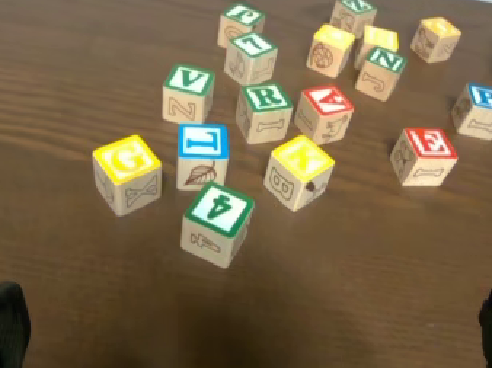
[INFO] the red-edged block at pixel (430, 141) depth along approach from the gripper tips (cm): 22.1
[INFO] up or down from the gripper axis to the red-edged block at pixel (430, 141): down
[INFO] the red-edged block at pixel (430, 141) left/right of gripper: right
